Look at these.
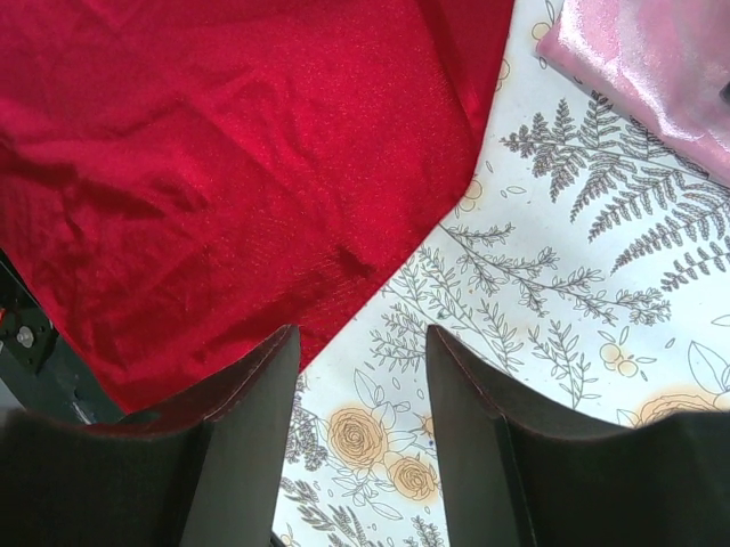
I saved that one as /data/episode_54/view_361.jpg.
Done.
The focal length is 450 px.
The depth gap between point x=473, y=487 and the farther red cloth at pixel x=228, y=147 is 20.9 cm.
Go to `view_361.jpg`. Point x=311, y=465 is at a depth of 29.6 cm.
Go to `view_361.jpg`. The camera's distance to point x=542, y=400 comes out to 8.5 cm.
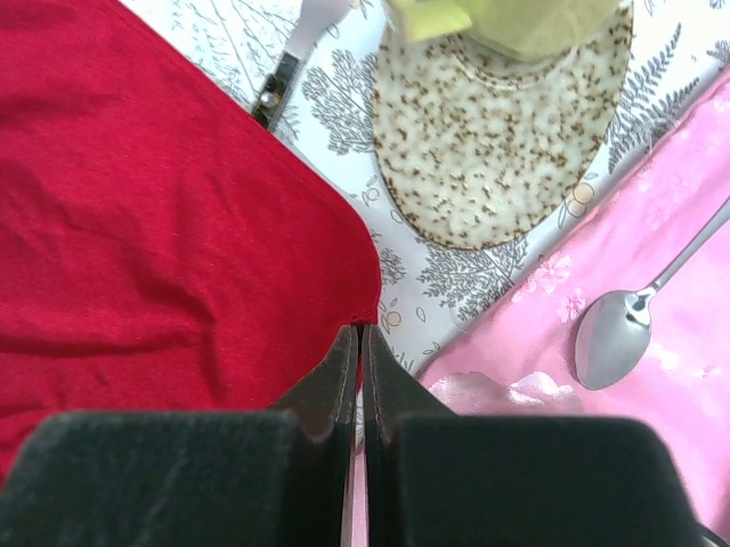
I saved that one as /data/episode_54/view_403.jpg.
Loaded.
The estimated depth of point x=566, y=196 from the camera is 21.5 cm.
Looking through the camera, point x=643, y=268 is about 21.9 cm away.
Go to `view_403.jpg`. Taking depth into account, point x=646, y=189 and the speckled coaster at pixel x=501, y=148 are 6.8 cm apart.
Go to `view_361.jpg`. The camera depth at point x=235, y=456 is 7.9 cm.
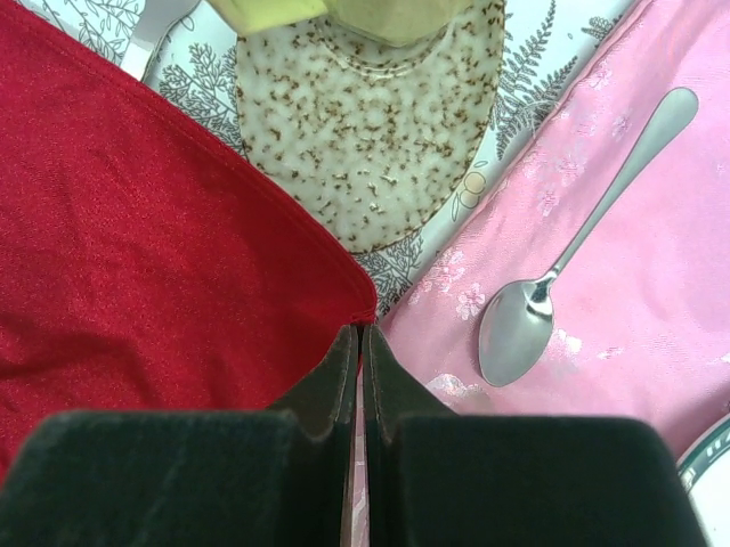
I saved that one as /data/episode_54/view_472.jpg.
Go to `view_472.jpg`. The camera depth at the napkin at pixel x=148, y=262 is 20.3 cm.
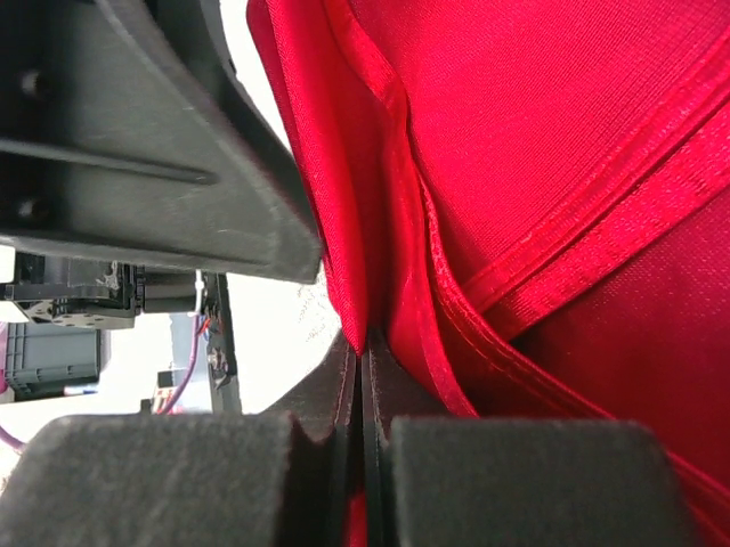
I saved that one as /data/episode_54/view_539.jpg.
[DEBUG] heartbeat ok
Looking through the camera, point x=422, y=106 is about 12.6 cm away.
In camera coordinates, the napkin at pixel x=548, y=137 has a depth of 9.2 cm.
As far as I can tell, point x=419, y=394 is 8.8 cm from the camera.
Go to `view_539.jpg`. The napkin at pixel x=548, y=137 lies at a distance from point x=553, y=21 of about 2.4 cm.
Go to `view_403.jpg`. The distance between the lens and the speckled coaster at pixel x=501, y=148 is 21.8 cm.
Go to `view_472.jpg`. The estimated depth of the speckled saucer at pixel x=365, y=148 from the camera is 20.4 cm.
